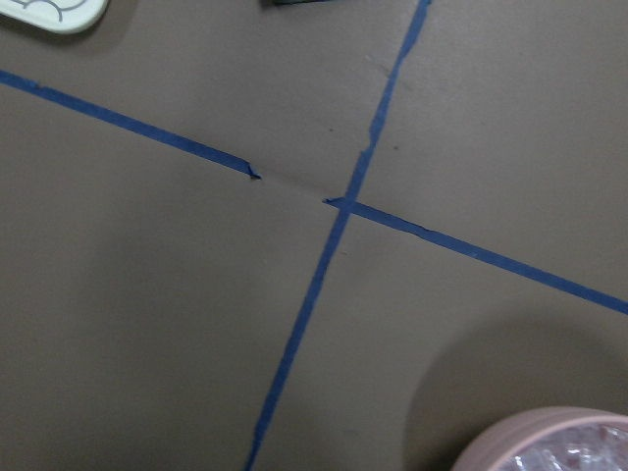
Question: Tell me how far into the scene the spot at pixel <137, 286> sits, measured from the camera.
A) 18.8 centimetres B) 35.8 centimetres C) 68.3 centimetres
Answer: B

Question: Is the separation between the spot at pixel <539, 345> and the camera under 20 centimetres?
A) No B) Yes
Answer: A

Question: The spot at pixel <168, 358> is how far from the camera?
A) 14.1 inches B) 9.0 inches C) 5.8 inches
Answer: A

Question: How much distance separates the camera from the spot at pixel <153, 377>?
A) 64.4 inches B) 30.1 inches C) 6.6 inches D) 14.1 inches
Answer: D

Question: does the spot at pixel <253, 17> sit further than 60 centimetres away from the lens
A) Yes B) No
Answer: B

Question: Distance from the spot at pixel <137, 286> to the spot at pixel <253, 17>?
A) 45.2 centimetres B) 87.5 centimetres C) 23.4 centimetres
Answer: C

